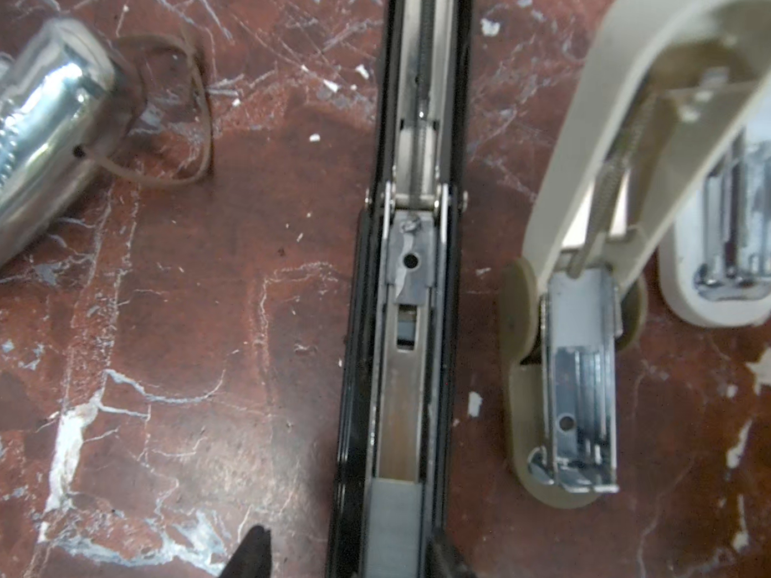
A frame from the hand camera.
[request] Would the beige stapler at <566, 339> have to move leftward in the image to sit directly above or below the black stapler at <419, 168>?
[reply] yes
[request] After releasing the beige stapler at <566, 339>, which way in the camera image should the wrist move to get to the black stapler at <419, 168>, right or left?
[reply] left
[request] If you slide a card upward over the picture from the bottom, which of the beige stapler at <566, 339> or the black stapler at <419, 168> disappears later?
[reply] the black stapler
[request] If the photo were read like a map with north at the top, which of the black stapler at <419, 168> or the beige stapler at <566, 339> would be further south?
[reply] the beige stapler
